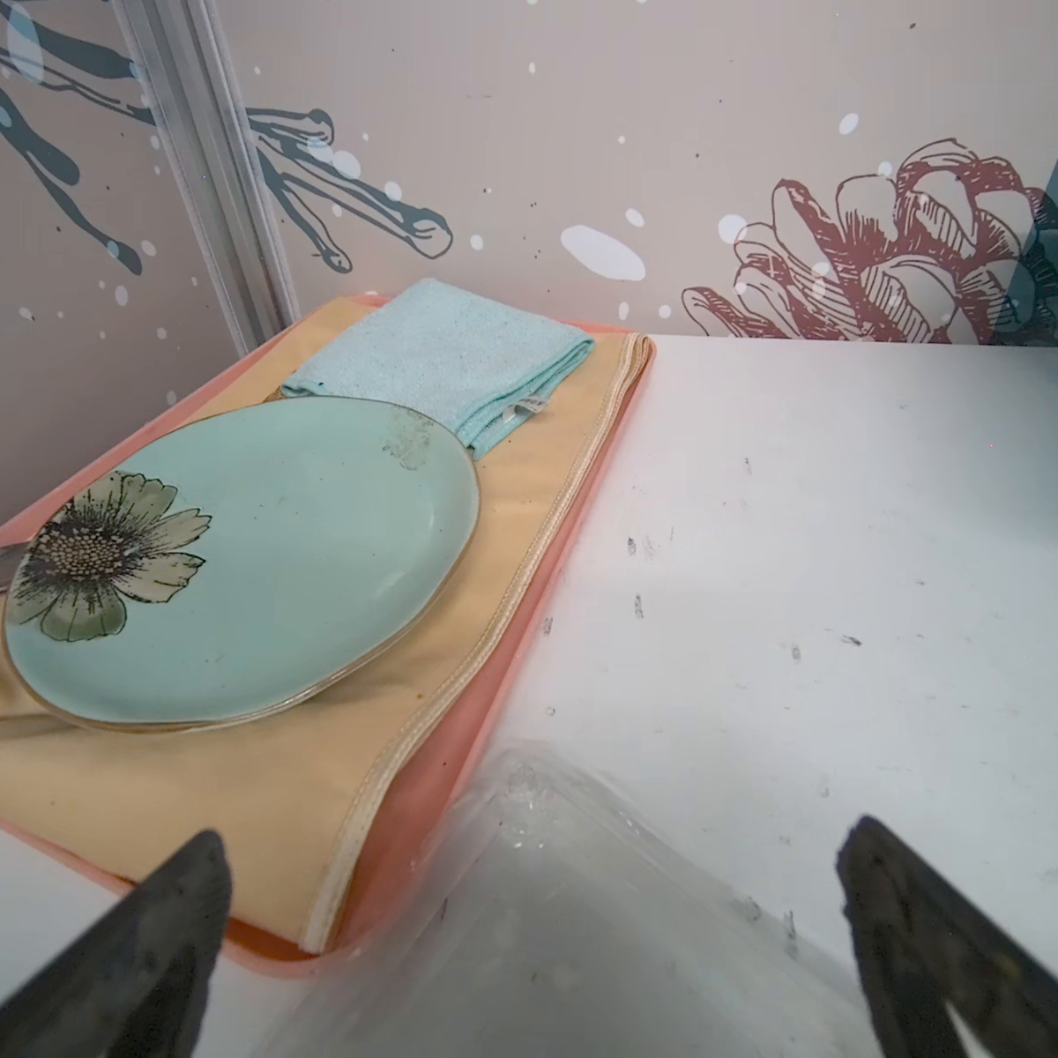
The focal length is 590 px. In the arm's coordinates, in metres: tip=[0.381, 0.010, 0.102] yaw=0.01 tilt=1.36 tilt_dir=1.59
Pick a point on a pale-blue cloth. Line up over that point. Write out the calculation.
Pale-blue cloth: at (449, 354)
Spot straight below the gripper: (539, 1023)
Error right in the picture ~ -0.051 m
Error up in the picture ~ 0.317 m
Picture right, in the arm's axes = (cos(yaw), sin(yaw)) = (cos(0.01), sin(0.01)) = (1.000, 0.010)
Picture up, in the arm's axes = (-sin(yaw), cos(yaw)) = (-0.010, 1.000)
Move = error right * picture right + error up * picture up = -0.051 * (1.000, 0.010) + 0.317 * (-0.010, 1.000) = (-0.054, 0.316) m
Target = tip + move = (0.381, 0.010) + (-0.054, 0.316) = (0.327, 0.326) m
Length of the move = sqrt((-0.054)**2 + 0.316**2) = 0.321 m
Lined up already (within 0.02 m)? 0.321 >= 0.02, so no
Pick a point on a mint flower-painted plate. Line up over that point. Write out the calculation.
Mint flower-painted plate: at (242, 563)
Spot straight below the gripper: (539, 1023)
Error right in the picture ~ -0.126 m
Error up in the picture ~ 0.148 m
Picture right, in the arm's axes = (cos(yaw), sin(yaw)) = (cos(0.01), sin(0.01)) = (1.000, 0.010)
Picture up, in the arm's axes = (-sin(yaw), cos(yaw)) = (-0.010, 1.000)
Move = error right * picture right + error up * picture up = -0.126 * (1.000, 0.010) + 0.148 * (-0.010, 1.000) = (-0.127, 0.147) m
Target = tip + move = (0.381, 0.010) + (-0.127, 0.147) = (0.254, 0.157) m
Length of the move = sqrt((-0.127)**2 + 0.147**2) = 0.194 m
Lined up already (within 0.02 m)? 0.194 >= 0.02, so no
